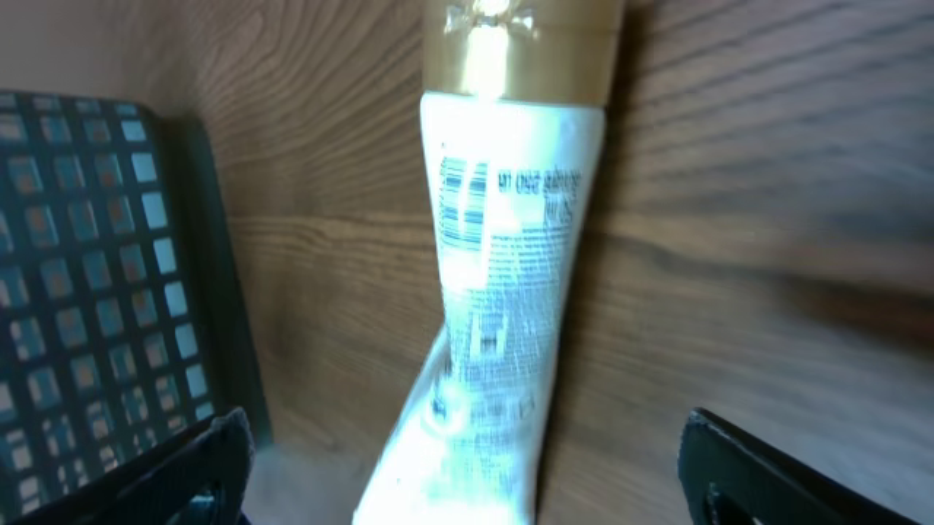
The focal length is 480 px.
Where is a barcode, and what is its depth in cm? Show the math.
Location: (461, 206)
Edges: (460, 248), (464, 161)
Size in the image = sqrt((464 - 460)^2 + (248 - 161)^2) = 87 px
True size: about 2.1 cm
Distance = focal length * true size / size in the image = 480 * 2.1 / 87 = 11.6 cm
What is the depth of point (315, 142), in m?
0.260
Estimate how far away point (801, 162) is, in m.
0.102
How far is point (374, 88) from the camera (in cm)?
21.0
